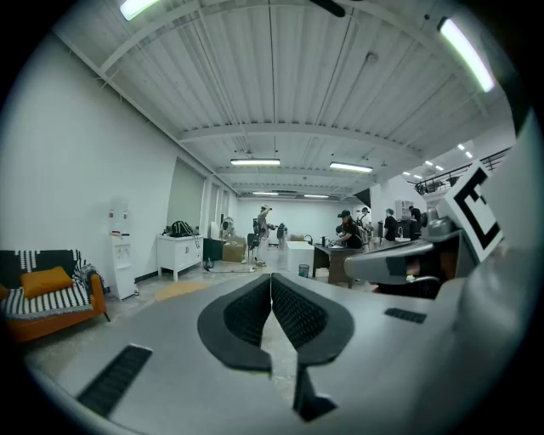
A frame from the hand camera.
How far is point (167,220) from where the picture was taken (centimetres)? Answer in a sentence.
The distance between the lens and point (167,220) is 239.3 cm.
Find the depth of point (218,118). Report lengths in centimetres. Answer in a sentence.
The z-distance from the camera to point (218,118) is 186.9 cm.
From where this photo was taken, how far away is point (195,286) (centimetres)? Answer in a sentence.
The distance between the lens and point (195,286) is 108.3 cm.
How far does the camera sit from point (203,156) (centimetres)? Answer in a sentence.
The range from the camera to point (203,156) is 310.0 cm.
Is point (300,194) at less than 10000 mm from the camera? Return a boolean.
true
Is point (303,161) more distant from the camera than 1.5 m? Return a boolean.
true
